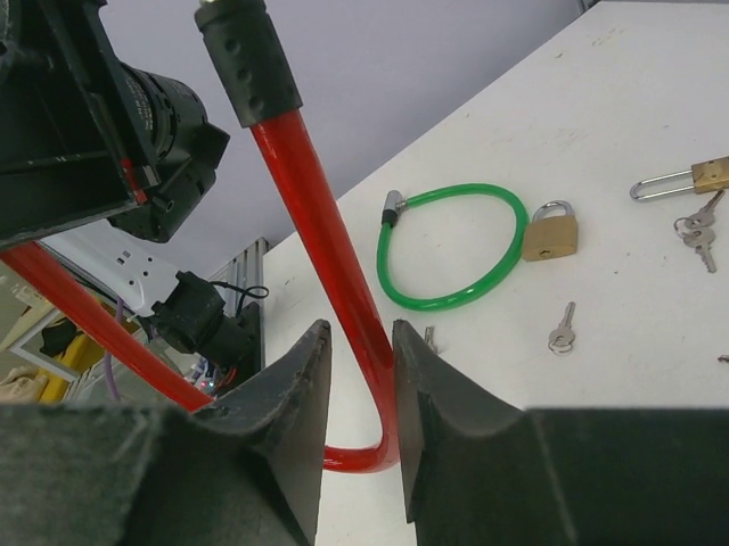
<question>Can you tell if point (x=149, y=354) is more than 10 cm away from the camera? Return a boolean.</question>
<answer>True</answer>
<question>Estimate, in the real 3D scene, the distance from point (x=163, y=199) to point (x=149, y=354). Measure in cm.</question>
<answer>Point (x=149, y=354) lies at a distance from point (x=163, y=199) of about 15.7 cm.</answer>
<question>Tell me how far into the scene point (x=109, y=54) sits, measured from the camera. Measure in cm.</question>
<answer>From the viewpoint of this photo, point (x=109, y=54) is 18.8 cm away.</answer>
